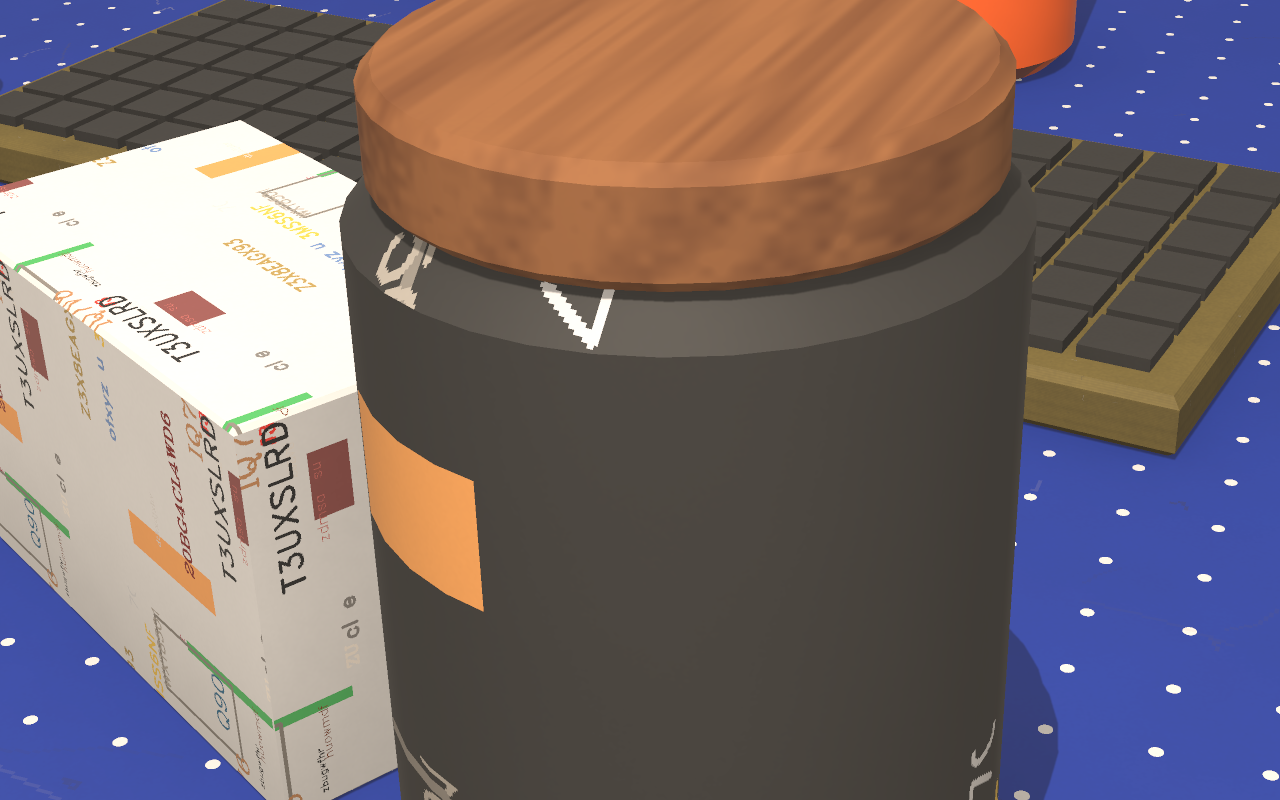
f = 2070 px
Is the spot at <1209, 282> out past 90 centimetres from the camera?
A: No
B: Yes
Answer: A: No
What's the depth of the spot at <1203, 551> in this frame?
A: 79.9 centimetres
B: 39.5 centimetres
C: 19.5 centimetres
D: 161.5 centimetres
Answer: B: 39.5 centimetres
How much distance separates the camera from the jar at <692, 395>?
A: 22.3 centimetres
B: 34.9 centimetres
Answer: A: 22.3 centimetres
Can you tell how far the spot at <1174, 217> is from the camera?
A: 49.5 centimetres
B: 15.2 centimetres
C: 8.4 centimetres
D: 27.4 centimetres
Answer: A: 49.5 centimetres
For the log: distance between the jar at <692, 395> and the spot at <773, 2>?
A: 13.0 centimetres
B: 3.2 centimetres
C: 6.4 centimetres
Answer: C: 6.4 centimetres
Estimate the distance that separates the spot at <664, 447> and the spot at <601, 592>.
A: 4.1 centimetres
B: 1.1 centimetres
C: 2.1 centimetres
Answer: C: 2.1 centimetres
